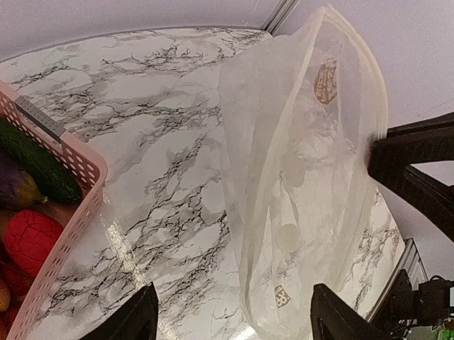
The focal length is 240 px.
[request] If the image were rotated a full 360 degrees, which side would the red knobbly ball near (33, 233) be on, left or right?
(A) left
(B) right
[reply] A
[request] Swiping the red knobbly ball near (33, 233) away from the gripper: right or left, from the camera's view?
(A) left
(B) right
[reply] A
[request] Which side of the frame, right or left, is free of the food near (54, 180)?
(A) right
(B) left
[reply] A
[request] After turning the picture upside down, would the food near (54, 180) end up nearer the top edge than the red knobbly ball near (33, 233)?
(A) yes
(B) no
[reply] B
